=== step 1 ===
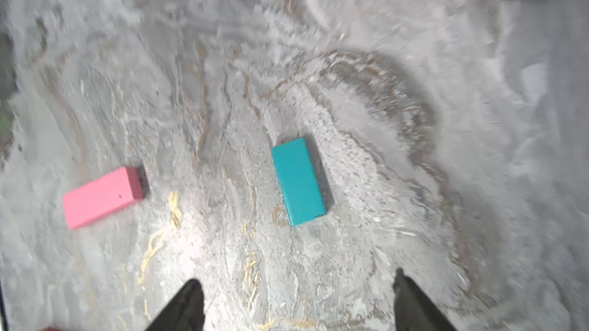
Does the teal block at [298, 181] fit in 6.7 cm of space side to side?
yes

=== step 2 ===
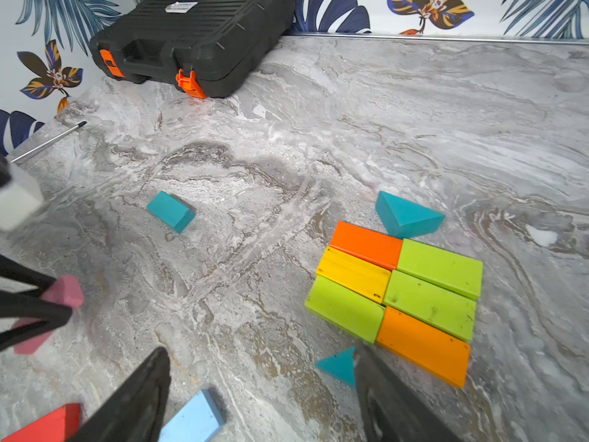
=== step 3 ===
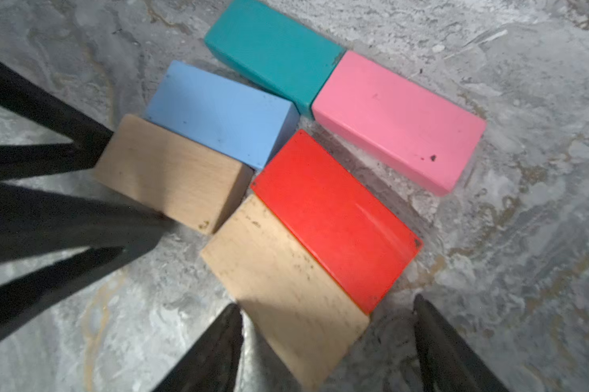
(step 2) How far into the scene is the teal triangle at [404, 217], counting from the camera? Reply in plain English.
I'd estimate 23.1 cm.

